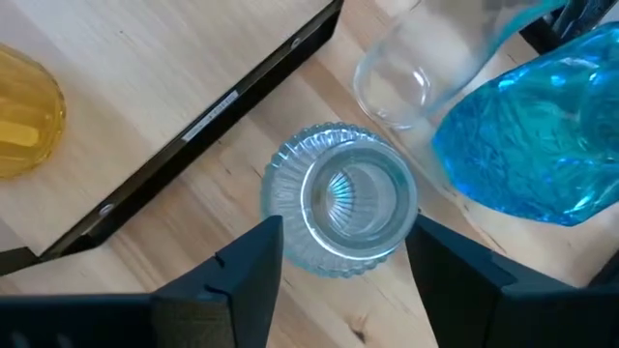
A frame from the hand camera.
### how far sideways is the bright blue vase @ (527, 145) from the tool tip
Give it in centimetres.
7.5 centimeters to the right

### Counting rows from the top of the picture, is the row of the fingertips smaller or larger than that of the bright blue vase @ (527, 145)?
larger

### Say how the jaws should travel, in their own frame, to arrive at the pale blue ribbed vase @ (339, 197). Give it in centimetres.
0.3 centimeters to the left; 1.1 centimeters up; 0.0 centimeters forward

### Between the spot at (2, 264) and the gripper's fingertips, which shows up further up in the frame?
the gripper's fingertips

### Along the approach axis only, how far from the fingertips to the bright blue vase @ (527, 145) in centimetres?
2.6 centimeters

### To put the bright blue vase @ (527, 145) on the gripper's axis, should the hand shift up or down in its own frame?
up

